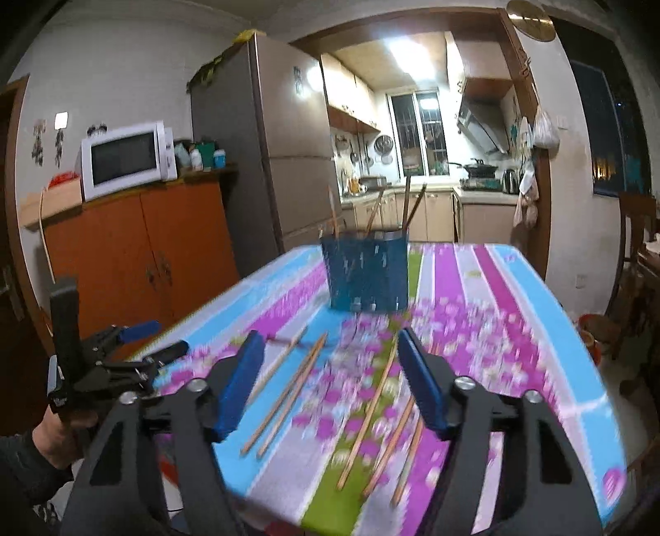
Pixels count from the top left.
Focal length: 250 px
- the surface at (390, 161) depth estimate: 3327 mm
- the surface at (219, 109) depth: 1014 mm
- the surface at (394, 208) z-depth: 3049 mm
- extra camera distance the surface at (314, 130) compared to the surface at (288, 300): 669 mm
